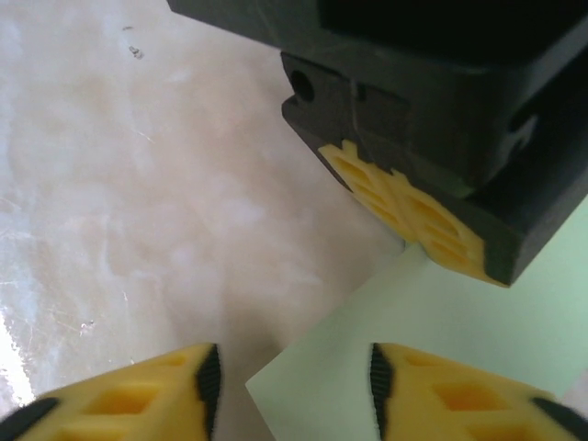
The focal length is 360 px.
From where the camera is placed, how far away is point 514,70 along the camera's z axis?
0.033 meters

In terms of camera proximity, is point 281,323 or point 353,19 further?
point 281,323

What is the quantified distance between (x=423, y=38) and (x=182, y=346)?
10.7cm

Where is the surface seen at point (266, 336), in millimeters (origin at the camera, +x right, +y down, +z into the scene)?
(-9, 37, 121)

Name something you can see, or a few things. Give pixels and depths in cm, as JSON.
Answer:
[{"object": "sheet", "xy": [441, 322], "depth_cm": 13.3}]

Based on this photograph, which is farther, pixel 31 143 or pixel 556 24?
pixel 31 143

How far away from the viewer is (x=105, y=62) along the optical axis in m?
0.125

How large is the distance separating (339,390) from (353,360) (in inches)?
0.43

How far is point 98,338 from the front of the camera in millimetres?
109

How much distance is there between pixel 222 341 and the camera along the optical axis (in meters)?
0.117

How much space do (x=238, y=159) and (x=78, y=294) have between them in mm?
67

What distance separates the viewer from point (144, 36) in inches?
5.13

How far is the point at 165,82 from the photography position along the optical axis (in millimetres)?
129

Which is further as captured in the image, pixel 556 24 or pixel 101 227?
pixel 101 227

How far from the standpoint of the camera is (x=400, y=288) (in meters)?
0.132

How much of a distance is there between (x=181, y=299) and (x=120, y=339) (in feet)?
0.069

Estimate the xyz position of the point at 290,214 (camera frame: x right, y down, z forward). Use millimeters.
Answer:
(-1, -4, 131)

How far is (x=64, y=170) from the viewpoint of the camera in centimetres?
11.6
